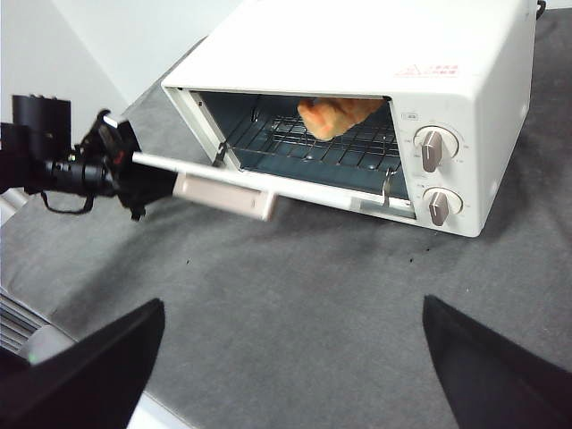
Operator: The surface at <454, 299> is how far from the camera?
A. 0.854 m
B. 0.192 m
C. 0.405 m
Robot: C.
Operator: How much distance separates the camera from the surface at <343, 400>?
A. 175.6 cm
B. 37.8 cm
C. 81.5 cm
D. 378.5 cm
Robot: B.
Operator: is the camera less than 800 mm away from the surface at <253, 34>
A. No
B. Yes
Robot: B.
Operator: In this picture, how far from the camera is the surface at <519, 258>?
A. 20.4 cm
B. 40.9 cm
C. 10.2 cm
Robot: B.
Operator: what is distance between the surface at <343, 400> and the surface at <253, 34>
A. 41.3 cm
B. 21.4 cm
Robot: A.
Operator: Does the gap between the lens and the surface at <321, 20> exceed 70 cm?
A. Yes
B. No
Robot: B.
